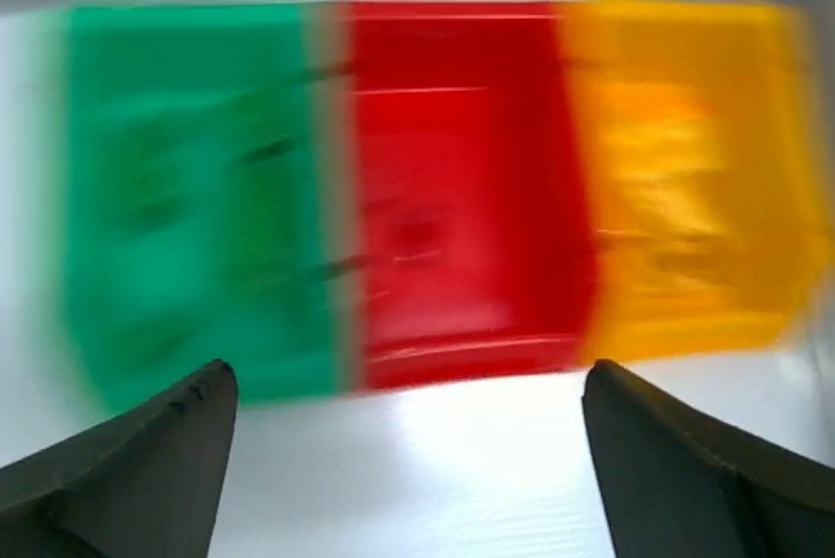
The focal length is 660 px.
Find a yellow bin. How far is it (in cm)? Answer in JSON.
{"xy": [713, 208], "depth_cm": 38.2}
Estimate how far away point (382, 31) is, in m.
0.309
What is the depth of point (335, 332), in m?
0.289
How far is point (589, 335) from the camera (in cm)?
32.3
